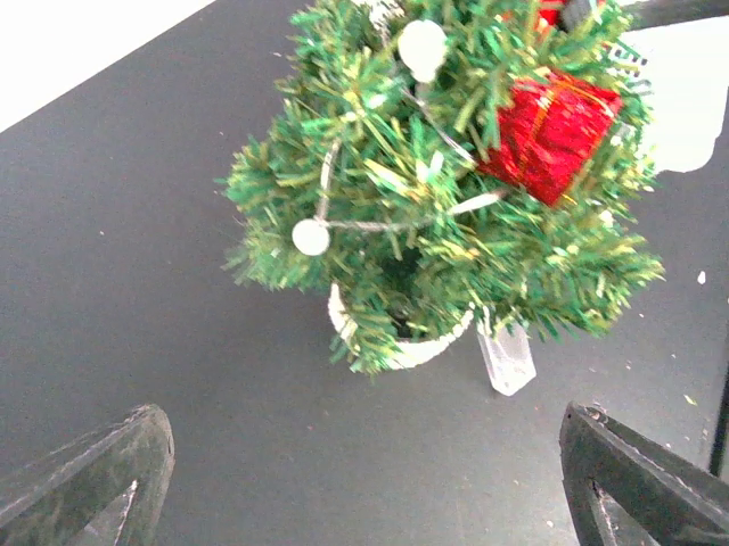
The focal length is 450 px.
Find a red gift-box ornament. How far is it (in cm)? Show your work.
Location: (553, 131)
Edge pixels: (503, 108), (591, 154)
Size in the image = √((591 − 503)² + (154 − 108)²) = 99 px
Actual size ≈ 3.3 cm
Depth = focal length × actual size / size in the image = 450 × 3.3 / 99 = 15.0 cm
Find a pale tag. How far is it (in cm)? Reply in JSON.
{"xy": [504, 362], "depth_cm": 36.6}
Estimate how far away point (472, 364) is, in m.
0.365
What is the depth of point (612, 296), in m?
0.190
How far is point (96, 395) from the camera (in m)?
0.333
